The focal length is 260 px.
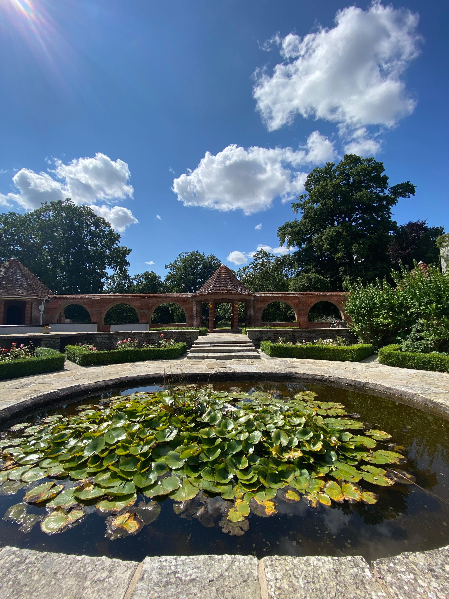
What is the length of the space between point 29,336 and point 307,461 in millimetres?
11762

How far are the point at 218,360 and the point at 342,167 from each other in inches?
1028

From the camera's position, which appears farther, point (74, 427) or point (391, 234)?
point (391, 234)

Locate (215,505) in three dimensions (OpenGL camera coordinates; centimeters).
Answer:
(-8, -182, -229)

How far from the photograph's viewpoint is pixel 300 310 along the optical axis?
1958cm

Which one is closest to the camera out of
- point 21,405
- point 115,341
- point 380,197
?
point 21,405

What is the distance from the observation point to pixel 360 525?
6.85ft

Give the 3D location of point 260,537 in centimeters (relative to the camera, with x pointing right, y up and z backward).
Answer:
(27, -180, -196)

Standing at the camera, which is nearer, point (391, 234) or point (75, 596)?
point (75, 596)

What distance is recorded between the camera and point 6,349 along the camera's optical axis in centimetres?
960

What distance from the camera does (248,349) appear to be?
10.4m

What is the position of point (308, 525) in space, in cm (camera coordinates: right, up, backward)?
(67, -181, -208)

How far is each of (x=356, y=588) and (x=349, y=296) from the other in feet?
39.5

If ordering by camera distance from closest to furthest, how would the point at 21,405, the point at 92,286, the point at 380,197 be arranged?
the point at 21,405
the point at 380,197
the point at 92,286

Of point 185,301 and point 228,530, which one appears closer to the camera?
point 228,530

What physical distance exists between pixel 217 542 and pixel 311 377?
5.13m

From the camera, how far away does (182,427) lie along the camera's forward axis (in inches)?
127

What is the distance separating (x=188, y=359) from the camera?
30.7ft

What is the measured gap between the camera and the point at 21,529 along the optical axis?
2.03m

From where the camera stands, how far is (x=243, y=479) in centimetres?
242

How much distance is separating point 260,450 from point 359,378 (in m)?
4.28

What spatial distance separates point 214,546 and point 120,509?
0.87 metres

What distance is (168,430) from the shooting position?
118 inches
